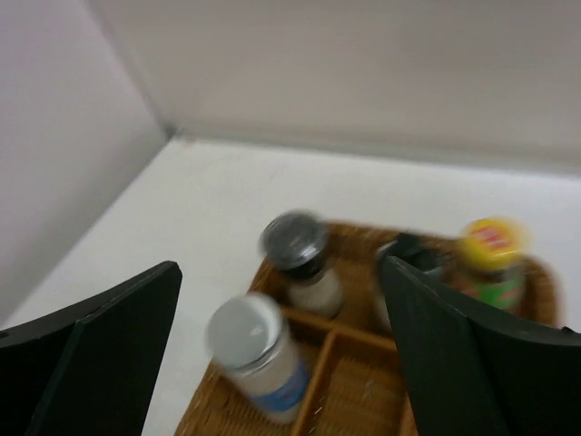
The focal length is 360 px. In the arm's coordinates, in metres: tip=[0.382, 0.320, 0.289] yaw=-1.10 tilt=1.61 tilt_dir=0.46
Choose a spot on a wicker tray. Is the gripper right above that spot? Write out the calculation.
Wicker tray: pixel (356, 397)
Where the gripper would land: (353, 420)
Error right in the image ≈ 0.006 m
Error up in the image ≈ 0.020 m
Image right, in the arm's axes = (cos(yaw), sin(yaw)) = (cos(-1.10), sin(-1.10)) = (0.454, -0.891)
Image up, in the arm's axes = (-sin(yaw), cos(yaw)) = (0.891, 0.454)
Move = error right × image right + error up × image up = 0.006 × (0.454, -0.891) + 0.020 × (0.891, 0.454) = (0.021, 0.004) m
Goal = tip + move = (0.382, 0.320) + (0.021, 0.004) = (0.403, 0.324) m
Distance to move = √(0.021² + 0.004²) = 0.021 m
Lined up (within 0.02 m)? 0.021 ≥ 0.02, so no
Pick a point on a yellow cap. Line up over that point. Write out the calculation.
Yellow cap: pixel (491, 242)
Where the gripper would land: (353, 420)
Error right in the image ≈ 0.119 m
Error up in the image ≈ 0.060 m
Image right, in the arm's axes = (cos(yaw), sin(yaw)) = (cos(-1.10), sin(-1.10)) = (0.454, -0.891)
Image up, in the arm's axes = (-sin(yaw), cos(yaw)) = (0.891, 0.454)
Move = error right × image right + error up × image up = 0.119 × (0.454, -0.891) + 0.060 × (0.891, 0.454) = (0.107, -0.079) m
Goal = tip + move = (0.382, 0.320) + (0.107, -0.079) = (0.489, 0.241) m
Distance to move = √(0.107² + (-0.079)²) = 0.133 m
Lined up before the move (within 0.02 m)? 0.133 ≥ 0.02, so no
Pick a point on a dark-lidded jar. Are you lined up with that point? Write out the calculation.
Dark-lidded jar: pixel (293, 241)
Where the gripper would land: (353, 420)
Error right in the image ≈ -0.023 m
Error up in the image ≈ 0.117 m
Image right, in the arm's axes = (cos(yaw), sin(yaw)) = (cos(-1.10), sin(-1.10)) = (0.454, -0.891)
Image up, in the arm's axes = (-sin(yaw), cos(yaw)) = (0.891, 0.454)
Move = error right × image right + error up × image up = -0.023 × (0.454, -0.891) + 0.117 × (0.891, 0.454) = (0.094, 0.074) m
Goal = tip + move = (0.382, 0.320) + (0.094, 0.074) = (0.476, 0.394) m
Distance to move = √(0.094² + 0.074²) = 0.120 m
Lined up (within 0.02 m)? 0.120 ≥ 0.02, so no
